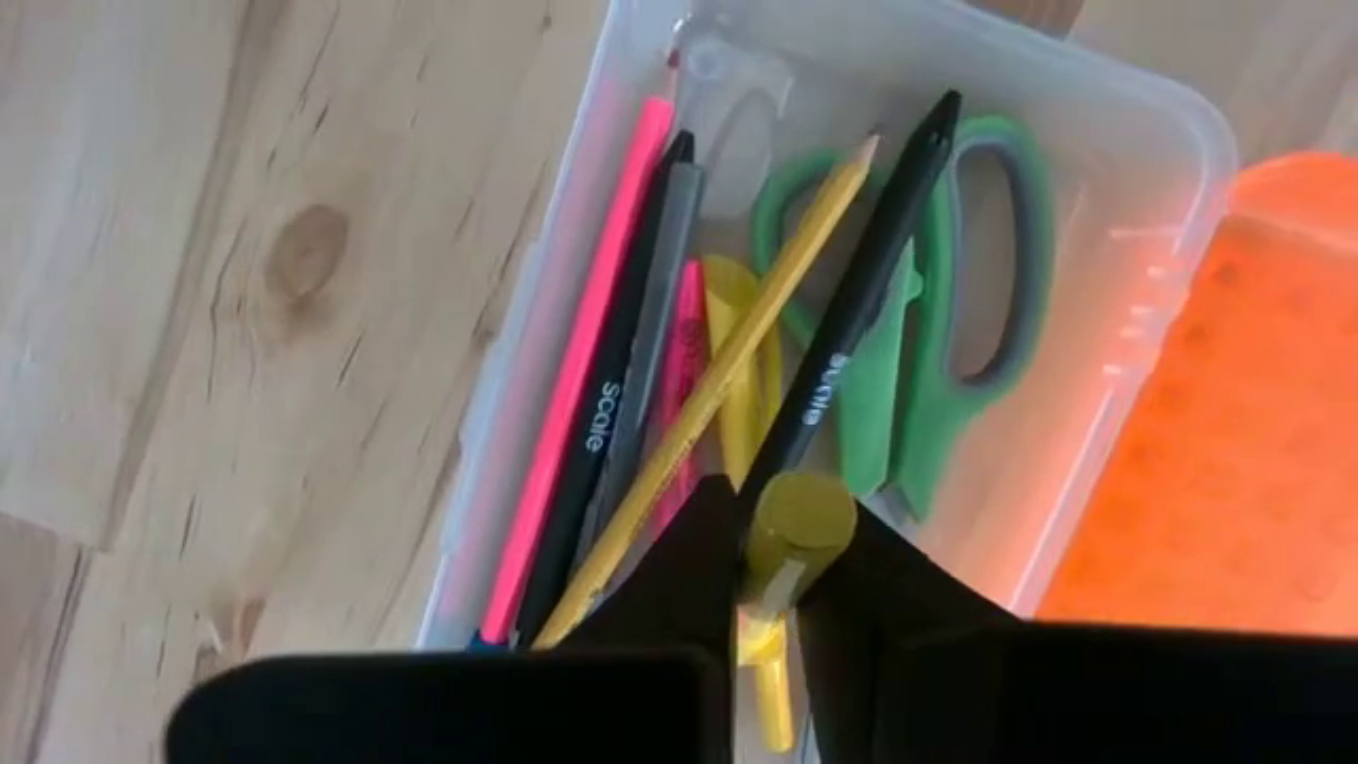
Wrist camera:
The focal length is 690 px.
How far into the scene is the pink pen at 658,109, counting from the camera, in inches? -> ~6.5 inches.
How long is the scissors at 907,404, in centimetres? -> ~9.0 centimetres.
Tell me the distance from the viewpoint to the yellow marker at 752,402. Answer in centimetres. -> ~17.0 centimetres.
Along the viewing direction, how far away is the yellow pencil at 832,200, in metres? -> ~0.161 metres.
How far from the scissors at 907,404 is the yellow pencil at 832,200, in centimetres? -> ~5.4 centimetres.
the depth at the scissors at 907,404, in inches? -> ~6.8 inches.
